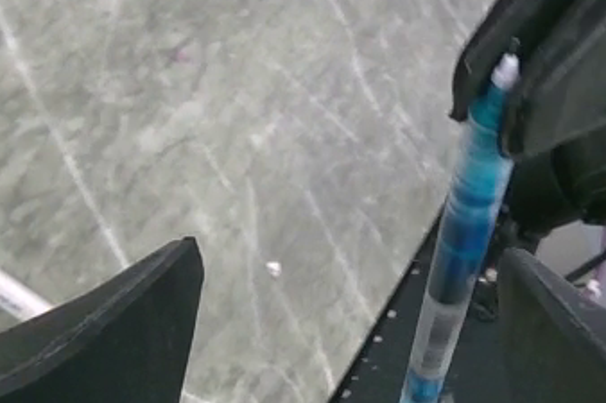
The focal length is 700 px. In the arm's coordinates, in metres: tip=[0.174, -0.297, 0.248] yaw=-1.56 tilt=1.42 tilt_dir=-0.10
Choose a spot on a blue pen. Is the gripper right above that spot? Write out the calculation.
Blue pen: pixel (481, 174)
Spot straight below the gripper: (350, 261)
Error right in the image ≈ 0.000 m
Error up in the image ≈ 0.004 m
Image right, in the arm's axes = (cos(yaw), sin(yaw)) = (cos(-1.56), sin(-1.56)) = (0.011, -1.000)
Image up, in the arm's axes = (-sin(yaw), cos(yaw)) = (1.000, 0.011)
Move = error right × image right + error up × image up = 0.000 × (0.011, -1.000) + 0.004 × (1.000, 0.011) = (0.004, 0.000) m
New position = tip + move = (0.174, -0.297) + (0.004, 0.000) = (0.178, -0.297) m
Length of the move = √(0.004² + 0.000²) = 0.004 m
Lined up (within 0.02 m)? 0.004 < 0.02, so yes
